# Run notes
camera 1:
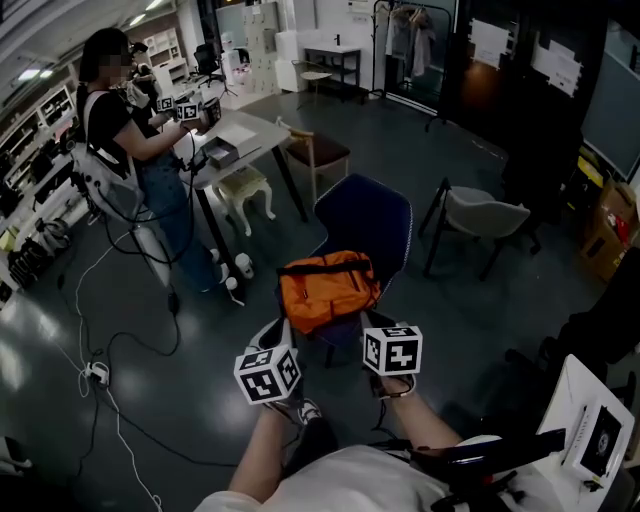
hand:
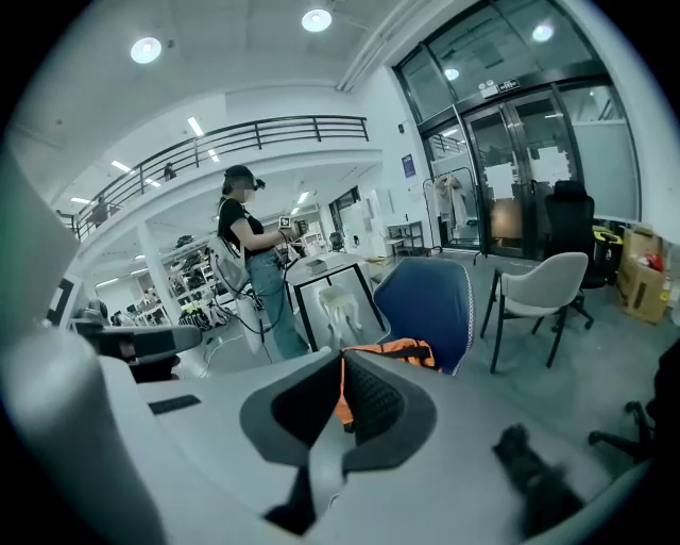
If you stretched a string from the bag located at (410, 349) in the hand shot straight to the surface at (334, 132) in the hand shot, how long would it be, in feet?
14.2 feet.
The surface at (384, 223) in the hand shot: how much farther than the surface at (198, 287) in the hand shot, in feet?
3.9 feet.
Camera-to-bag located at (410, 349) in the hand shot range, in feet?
1.8 feet.
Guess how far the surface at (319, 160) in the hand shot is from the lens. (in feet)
9.4 feet.
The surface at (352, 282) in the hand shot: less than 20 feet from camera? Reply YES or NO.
YES.
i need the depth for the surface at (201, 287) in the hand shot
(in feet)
8.3 feet.
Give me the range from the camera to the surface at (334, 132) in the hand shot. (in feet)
9.8 feet.
